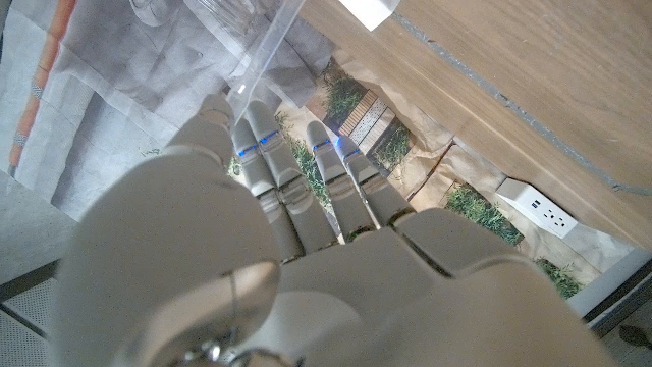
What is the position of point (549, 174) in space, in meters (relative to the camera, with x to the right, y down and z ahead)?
(0.390, -0.022, 0.389)

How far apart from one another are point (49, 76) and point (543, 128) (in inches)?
43.51

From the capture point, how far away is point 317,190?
59.6 cm

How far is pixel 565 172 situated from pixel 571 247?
1.182ft

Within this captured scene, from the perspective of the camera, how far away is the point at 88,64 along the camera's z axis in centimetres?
60.5

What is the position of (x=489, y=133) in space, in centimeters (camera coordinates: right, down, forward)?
(30.0, -9.1, 40.6)

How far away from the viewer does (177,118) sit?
0.63 meters

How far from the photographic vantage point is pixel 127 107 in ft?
2.02

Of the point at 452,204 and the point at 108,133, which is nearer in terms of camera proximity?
the point at 452,204

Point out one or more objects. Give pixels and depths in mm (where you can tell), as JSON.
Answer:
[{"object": "power strip", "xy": [535, 208], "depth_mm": 501}, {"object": "cube", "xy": [372, 9]}]

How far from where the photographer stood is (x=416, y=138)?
0.56 m

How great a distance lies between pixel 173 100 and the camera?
61.4 cm

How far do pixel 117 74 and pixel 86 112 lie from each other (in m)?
0.15

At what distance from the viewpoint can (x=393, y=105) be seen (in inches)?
21.69

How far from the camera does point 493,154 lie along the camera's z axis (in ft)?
1.58

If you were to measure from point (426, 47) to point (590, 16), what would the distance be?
17.3 cm

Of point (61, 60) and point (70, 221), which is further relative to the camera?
point (70, 221)

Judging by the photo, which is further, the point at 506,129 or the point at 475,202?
the point at 475,202
